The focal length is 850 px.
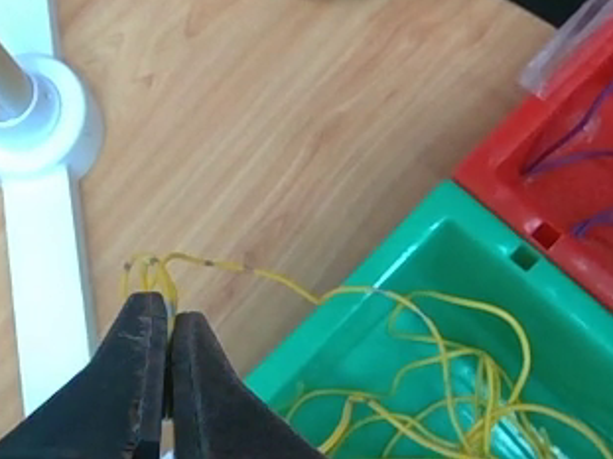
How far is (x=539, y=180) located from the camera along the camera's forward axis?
0.362m

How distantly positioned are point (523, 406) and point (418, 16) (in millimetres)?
173

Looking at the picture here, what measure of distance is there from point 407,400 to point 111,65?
7.76 inches

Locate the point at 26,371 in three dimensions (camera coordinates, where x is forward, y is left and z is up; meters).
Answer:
(0.329, 0.112, -0.057)

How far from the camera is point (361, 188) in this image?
1.206 feet

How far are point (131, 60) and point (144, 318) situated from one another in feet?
0.908

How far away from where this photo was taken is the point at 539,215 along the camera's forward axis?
281 millimetres

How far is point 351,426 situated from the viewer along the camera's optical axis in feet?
1.098

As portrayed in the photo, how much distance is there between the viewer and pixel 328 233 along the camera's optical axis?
0.363m

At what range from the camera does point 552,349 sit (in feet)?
0.981

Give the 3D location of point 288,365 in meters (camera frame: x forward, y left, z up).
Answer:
(0.269, 0.007, -0.042)

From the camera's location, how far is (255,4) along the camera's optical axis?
0.392 meters

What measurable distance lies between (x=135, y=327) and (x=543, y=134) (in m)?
0.214

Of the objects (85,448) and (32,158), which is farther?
(32,158)

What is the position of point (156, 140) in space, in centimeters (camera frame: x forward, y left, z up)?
(37.5, 6.8, 4.0)

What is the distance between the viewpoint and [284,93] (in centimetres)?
38.0

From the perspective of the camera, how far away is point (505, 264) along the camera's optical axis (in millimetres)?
277

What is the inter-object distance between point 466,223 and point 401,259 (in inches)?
0.92

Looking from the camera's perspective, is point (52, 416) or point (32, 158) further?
point (32, 158)

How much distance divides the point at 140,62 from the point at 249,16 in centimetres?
5.4
